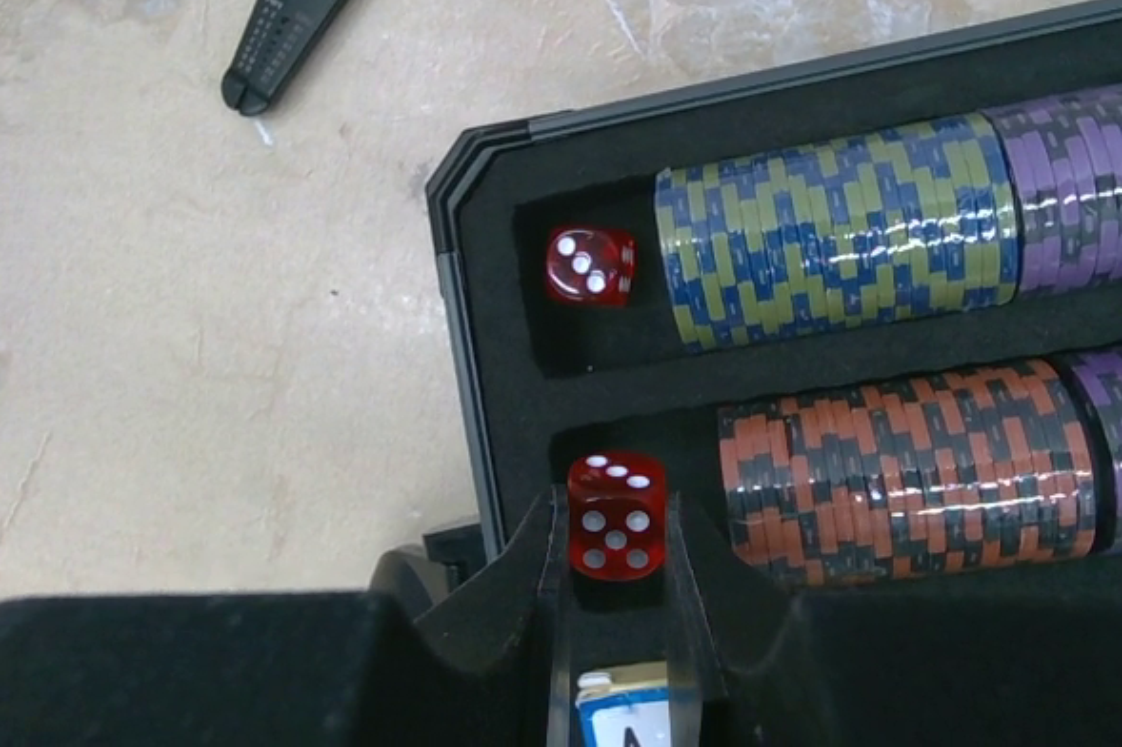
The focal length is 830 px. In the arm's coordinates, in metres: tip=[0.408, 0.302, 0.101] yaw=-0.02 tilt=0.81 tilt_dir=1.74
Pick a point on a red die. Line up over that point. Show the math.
Red die: pixel (587, 252)
Where the gripper would land: (623, 501)
Gap right in the image ≈ -0.014 m
Gap up in the image ≈ 0.049 m
Image right, in the arm's axes = (cos(yaw), sin(yaw)) = (cos(-0.02), sin(-0.02)) = (1.000, -0.020)
Image up, in the arm's axes = (-sin(yaw), cos(yaw)) = (0.020, 1.000)
Move = gap right × image right + gap up × image up = -0.014 × (1.000, -0.020) + 0.049 × (0.020, 1.000) = (-0.013, 0.049) m
Goal = tip + move = (0.408, 0.302) + (-0.013, 0.049) = (0.395, 0.351) m
Length of the move = √((-0.013)² + 0.049²) = 0.051 m
Already lined up (within 0.02 m)? 0.051 ≥ 0.02, so no
